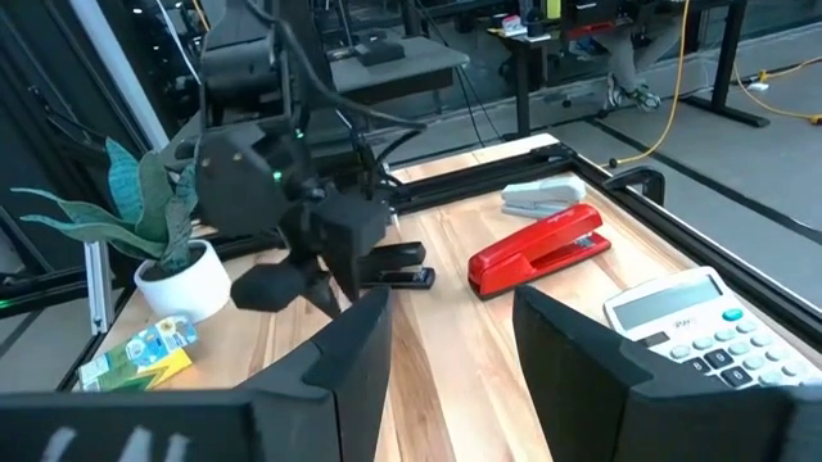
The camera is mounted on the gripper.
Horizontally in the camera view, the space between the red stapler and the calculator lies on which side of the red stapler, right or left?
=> right
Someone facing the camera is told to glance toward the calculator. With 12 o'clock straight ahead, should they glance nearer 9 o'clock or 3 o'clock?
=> 9 o'clock
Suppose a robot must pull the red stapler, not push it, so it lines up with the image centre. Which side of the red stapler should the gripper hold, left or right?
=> left
